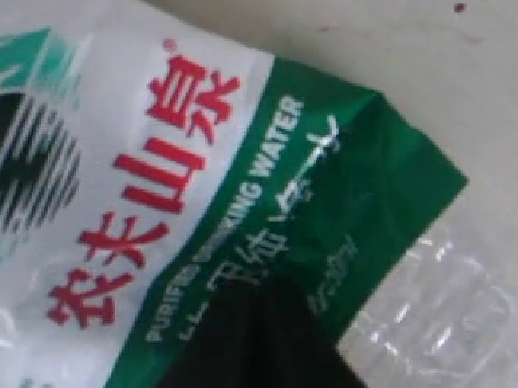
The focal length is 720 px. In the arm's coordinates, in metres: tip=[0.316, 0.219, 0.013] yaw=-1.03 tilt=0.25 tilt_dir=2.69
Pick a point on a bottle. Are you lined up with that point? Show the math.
Bottle: at (483, 364)
Where the gripper would land: (287, 250)
Error right in the picture ≈ 0.040 m
Error up in the picture ≈ -0.019 m
Picture right, in the arm's axes = (cos(yaw), sin(yaw)) = (cos(-1.03), sin(-1.03)) = (0.515, -0.857)
Picture up, in the arm's axes = (-sin(yaw), cos(yaw)) = (0.857, 0.515)
Move = error right · picture right + error up · picture up = 0.040 · (0.515, -0.857) + (-0.019) · (0.857, 0.515) = (0.004, -0.044) m
New position = tip + move = (0.316, 0.219) + (0.004, -0.044) = (0.320, 0.175) m
Distance to move = √(0.004² + (-0.044)²) = 0.044 m
Lined up (within 0.02 m)? 0.044 ≥ 0.02, so no
